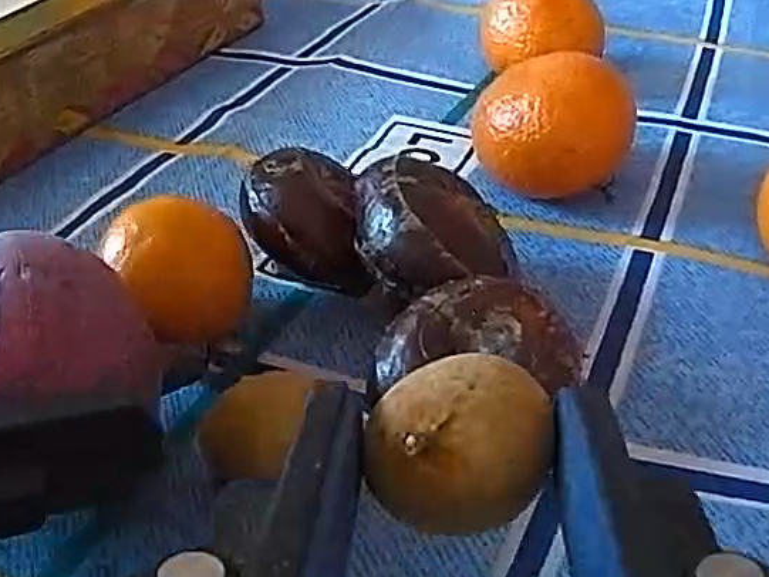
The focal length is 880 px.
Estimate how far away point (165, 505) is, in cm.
15.5
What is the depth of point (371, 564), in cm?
14.6
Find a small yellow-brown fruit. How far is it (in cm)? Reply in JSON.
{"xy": [458, 442], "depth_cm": 10.9}
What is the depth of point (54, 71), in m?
0.28
